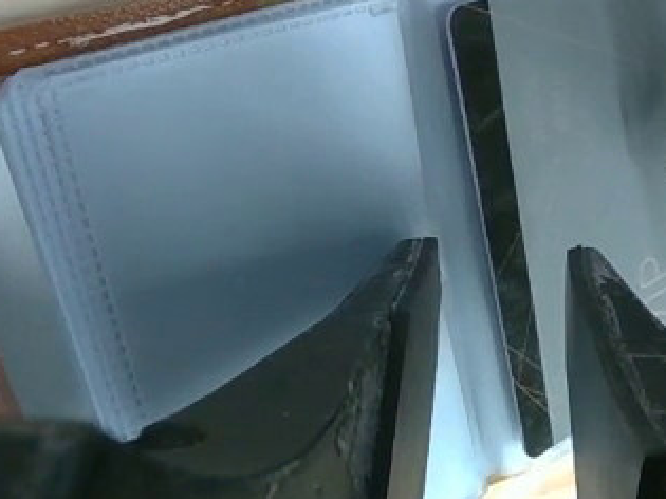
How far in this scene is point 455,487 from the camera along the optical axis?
17.2 centimetres

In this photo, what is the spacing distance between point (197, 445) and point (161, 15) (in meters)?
0.074

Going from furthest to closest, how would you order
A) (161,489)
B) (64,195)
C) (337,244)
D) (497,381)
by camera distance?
(497,381) → (337,244) → (64,195) → (161,489)

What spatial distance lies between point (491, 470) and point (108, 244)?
86 millimetres

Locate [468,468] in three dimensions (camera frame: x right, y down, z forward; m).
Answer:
(0.026, 0.040, 0.172)

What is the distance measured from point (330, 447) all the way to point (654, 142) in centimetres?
12.3

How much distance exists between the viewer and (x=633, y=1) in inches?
6.36

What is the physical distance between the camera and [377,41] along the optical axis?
14.1cm

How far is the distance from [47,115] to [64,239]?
0.017 meters

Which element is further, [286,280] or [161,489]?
[286,280]

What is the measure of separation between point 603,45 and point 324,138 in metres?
0.058

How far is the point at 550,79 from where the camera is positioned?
0.157m

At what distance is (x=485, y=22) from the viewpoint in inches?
5.82

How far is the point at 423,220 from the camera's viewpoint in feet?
0.506

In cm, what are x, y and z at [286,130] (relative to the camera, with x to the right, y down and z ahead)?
(-0.6, -1.8, 13.8)

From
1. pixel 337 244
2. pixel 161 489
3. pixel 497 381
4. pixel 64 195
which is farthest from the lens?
pixel 497 381

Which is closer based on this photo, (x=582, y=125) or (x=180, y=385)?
(x=180, y=385)

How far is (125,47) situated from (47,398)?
0.159 ft

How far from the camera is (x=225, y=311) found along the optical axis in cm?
14.1

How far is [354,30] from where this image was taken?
139mm

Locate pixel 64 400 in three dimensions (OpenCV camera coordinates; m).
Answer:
(-0.035, 0.020, 0.135)

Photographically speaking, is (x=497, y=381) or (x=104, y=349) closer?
(x=104, y=349)

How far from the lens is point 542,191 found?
0.162m
